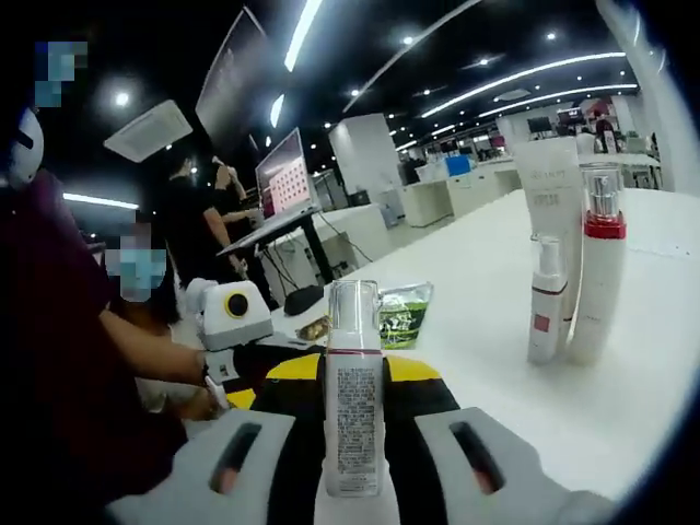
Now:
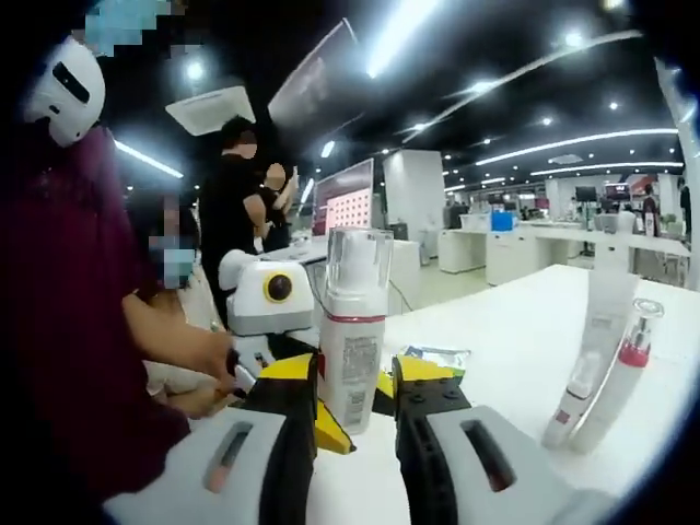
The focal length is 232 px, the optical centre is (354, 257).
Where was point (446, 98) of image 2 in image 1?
[373, 62]
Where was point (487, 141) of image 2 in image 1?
[427, 93]
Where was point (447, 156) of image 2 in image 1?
[391, 116]
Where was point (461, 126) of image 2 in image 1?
[396, 84]
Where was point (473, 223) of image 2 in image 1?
[430, 173]
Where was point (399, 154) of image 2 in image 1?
[342, 125]
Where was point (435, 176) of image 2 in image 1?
[383, 137]
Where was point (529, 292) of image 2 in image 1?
[490, 218]
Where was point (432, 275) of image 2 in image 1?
[402, 233]
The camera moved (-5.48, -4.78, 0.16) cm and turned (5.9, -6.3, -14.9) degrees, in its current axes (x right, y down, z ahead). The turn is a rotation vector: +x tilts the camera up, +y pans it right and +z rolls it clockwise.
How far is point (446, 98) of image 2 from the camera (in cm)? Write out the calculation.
Same point in image 1: (373, 62)
Lens distortion: too large to triangulate
Estimated depth ≈ 267.0 cm
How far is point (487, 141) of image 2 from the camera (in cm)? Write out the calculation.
Same point in image 1: (427, 93)
Lens distortion: too large to triangulate
Estimated depth ≈ 386.2 cm
